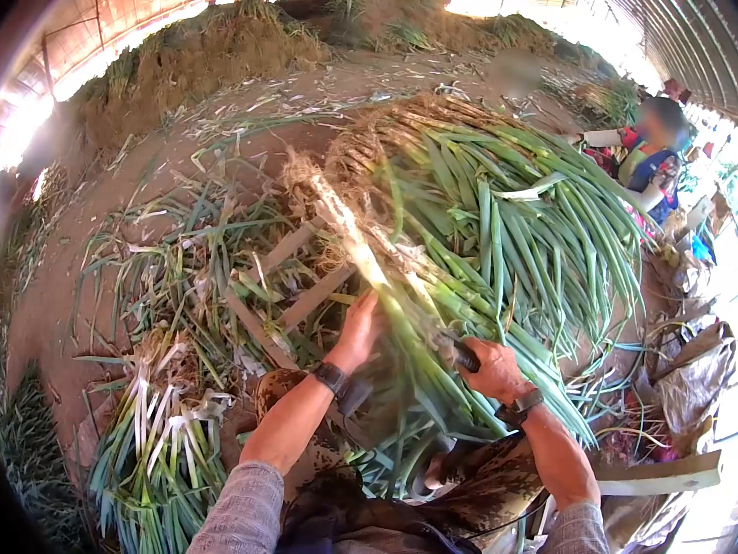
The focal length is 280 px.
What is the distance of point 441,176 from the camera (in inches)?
26.70

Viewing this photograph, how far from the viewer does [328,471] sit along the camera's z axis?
439 mm

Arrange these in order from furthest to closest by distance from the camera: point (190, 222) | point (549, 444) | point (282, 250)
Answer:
1. point (190, 222)
2. point (282, 250)
3. point (549, 444)

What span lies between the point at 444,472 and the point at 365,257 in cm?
63.6

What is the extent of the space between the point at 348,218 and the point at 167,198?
139.3 cm

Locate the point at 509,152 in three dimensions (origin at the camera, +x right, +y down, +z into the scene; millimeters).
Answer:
(369, -339, 639)

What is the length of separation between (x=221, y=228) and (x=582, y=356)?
5.513 ft

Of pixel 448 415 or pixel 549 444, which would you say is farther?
pixel 448 415

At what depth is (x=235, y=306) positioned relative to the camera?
69.7 centimetres

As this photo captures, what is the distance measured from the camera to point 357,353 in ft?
1.527

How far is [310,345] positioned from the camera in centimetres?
94.6

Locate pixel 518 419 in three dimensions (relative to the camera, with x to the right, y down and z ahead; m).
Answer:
(0.234, 0.227, 0.364)

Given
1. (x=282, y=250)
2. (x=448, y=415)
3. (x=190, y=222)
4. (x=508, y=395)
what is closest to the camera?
(x=508, y=395)

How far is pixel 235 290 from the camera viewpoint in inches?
27.79

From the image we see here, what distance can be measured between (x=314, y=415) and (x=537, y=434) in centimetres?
35.0

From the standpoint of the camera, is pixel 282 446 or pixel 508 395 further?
pixel 508 395

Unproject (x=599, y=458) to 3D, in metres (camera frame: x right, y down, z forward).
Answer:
(0.905, 0.735, 0.668)

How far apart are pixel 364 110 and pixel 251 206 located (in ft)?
3.605

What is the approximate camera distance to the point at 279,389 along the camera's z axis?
43.4cm

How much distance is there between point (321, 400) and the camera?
41.2 cm

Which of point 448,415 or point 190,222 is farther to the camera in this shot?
point 190,222

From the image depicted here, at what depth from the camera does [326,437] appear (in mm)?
460

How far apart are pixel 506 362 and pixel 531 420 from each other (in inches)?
4.38
